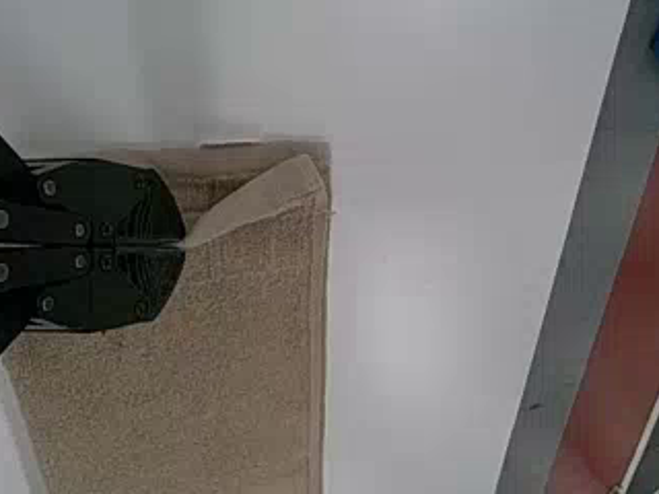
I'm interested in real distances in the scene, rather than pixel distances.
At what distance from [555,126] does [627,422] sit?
2.963m

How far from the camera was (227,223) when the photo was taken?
24.5 centimetres

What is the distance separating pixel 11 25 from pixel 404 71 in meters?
0.193

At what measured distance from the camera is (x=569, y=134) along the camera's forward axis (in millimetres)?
327

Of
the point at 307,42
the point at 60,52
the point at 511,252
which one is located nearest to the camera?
the point at 60,52

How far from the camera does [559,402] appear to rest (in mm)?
2120

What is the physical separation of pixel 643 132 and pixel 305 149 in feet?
6.040

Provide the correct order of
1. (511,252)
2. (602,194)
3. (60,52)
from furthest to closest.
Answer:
(602,194) → (511,252) → (60,52)

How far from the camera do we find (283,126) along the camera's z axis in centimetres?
24.6

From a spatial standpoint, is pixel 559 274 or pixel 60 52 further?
pixel 559 274

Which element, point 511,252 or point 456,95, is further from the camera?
point 511,252

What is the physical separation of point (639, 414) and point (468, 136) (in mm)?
3085

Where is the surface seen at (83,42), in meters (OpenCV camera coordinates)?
(-0.109, -0.091, 0.197)

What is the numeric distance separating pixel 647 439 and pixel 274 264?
3506 mm

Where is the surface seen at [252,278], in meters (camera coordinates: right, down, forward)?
(-0.046, 0.019, 0.268)

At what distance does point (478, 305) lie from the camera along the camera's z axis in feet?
1.181

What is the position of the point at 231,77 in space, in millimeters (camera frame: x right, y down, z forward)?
(-50, -86, 226)

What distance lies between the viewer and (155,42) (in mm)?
208

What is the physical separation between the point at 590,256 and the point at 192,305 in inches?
74.31

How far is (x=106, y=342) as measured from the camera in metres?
0.247

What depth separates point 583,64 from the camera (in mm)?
309

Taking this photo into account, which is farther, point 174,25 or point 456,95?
point 456,95

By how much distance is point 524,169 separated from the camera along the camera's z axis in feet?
1.061
